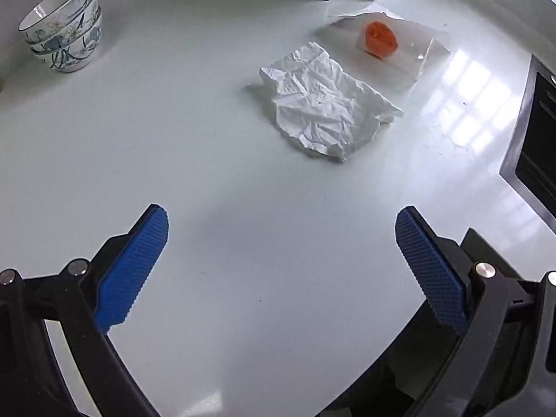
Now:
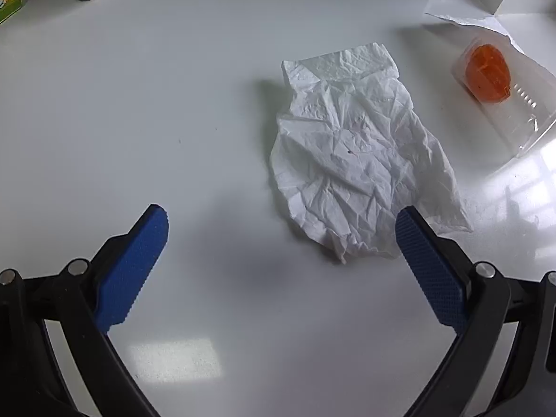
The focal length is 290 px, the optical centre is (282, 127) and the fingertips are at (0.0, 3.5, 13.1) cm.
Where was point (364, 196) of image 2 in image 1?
[338, 122]
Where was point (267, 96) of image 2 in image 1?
[254, 93]
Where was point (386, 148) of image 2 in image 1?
[337, 95]
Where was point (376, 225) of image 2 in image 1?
[351, 133]
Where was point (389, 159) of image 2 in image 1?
[341, 100]
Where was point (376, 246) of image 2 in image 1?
[357, 140]
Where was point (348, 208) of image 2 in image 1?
[332, 131]
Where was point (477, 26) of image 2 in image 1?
[363, 13]
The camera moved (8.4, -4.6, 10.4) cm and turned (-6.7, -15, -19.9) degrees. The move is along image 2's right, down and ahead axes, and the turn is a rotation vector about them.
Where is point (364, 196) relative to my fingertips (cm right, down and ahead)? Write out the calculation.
In image 1: (338, 122)
Lens distortion: small
With the camera's turn undone = (338, 122) rotated by (6.7, 15, 19.9) degrees = (426, 122)
Disparity in y = 122 − 196 = -74 px
Pixels from centre = 122 − 127 = -5 px
Depth = (focal length × move down − pixels from centre × move ahead) ÷ disparity = (290 × (-4.6) − (-5) × 10.4) ÷ (-74) = (-1334 − (-52)) ÷ (-74) = -1282 ÷ (-74) = 17.3 cm
Right of the camera ≈ 5.2 cm
Down from the camera ≈ 4.3 cm
From the fingertips = (right, down, depth) − fingertips = (5.2, 4.3, 17.3) − (0.0, 3.5, 13.1) = (5.2, 0.8, 4.2) cm
Between the fingers? no
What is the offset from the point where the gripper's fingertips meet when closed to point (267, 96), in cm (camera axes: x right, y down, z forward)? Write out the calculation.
In image 1: (254, 93)
Lens distortion: small
With the camera's turn undone = (254, 93) rotated by (6.7, 15, 19.9) degrees = (349, 63)
Disparity in x = 349 − 267 = 82 px
Pixels from centre = 349 − 282 = 67 px
Depth = (focal length × move right − pixels from centre × move ahead) ÷ disparity = (290 × 8.4 − 67 × 10.4) ÷ 82 = (2436 − 696.8) ÷ 82 = 1739.2 ÷ 82 = 21.2 cm
Right of the camera = (x − centre x) × depth ÷ focal length = (267 − 282) × 21.2 ÷ 290 = -1.1 cm
Down from the camera = (y − centre y) × depth ÷ focal length = (96 − 127) × 21.2 ÷ 290 = -2.3 cm
From the fingertips = (right, down, depth) − fingertips = (-1.1, -2.3, 21.2) − (0.0, 3.5, 13.1) = (-1.1, -5.8, 8.1) cm
Between the fingers? no
